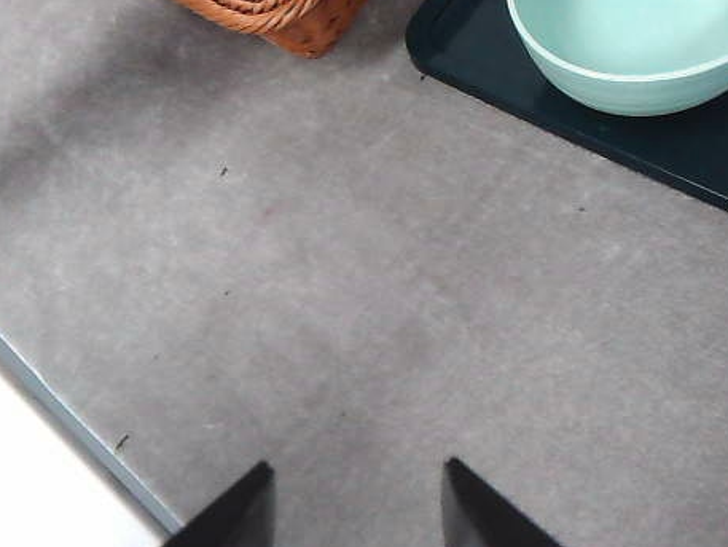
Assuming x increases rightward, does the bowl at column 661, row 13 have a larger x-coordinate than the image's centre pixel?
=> Yes.
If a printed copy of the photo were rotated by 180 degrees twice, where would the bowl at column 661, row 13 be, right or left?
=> Right.
